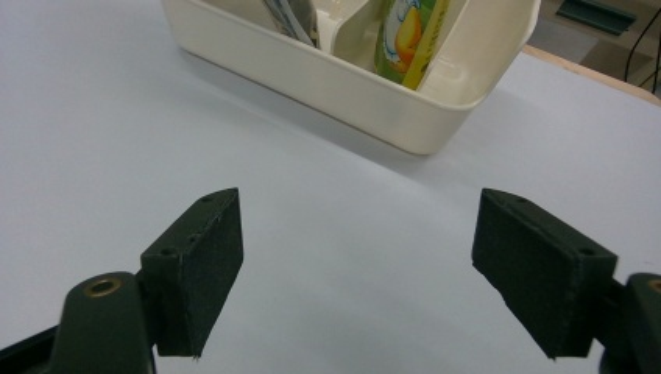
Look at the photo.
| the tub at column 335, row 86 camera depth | 20.0 centimetres |
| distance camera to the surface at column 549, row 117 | 27.9 centimetres |
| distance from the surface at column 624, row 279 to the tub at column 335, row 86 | 20.1 centimetres |
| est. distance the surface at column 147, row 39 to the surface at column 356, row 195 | 19.8 centimetres |
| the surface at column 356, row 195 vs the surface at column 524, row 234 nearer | the surface at column 524, row 234 |
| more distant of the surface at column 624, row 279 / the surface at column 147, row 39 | the surface at column 147, row 39 |
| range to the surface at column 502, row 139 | 25.1 centimetres |
